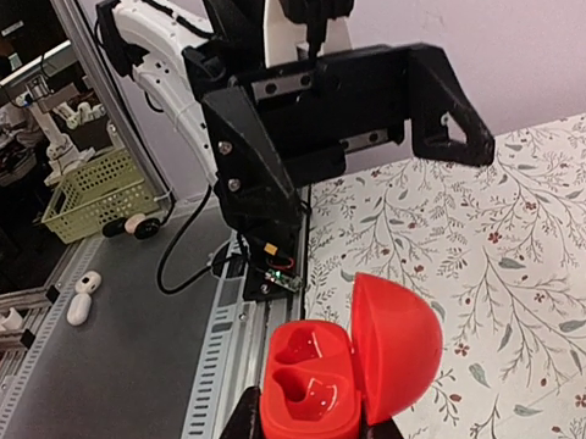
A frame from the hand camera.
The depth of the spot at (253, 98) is 213 millimetres.
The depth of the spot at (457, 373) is 362 millimetres.
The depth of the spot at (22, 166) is 2639 millimetres.
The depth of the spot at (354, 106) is 226 millimetres.
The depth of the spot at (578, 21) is 552 millimetres.
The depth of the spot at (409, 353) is 78 millimetres.
